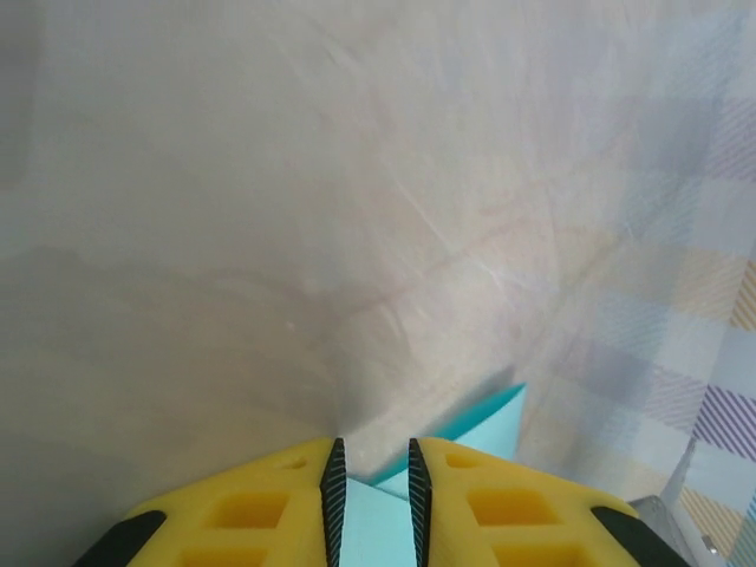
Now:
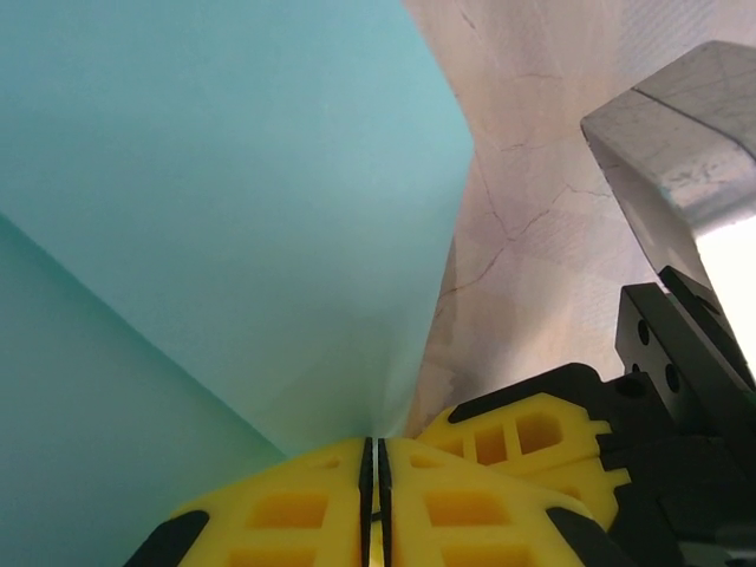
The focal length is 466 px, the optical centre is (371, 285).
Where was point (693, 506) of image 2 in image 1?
out of view
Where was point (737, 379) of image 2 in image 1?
out of view
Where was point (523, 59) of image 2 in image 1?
[561, 431]
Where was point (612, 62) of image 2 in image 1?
[613, 384]
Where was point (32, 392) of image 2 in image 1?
out of view
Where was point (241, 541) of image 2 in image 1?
on the gripper
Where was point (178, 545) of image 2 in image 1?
on the gripper
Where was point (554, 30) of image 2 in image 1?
[579, 405]
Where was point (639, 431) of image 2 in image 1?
out of view
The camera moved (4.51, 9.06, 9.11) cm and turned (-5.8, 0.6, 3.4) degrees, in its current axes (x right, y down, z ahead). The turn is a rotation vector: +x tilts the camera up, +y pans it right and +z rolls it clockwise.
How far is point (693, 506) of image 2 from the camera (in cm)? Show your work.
In image 1: out of view, so can't triangulate
Depth ≈ 7.8 cm
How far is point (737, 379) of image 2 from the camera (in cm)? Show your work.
In image 1: out of view, so can't triangulate
Depth ≈ 9.5 cm
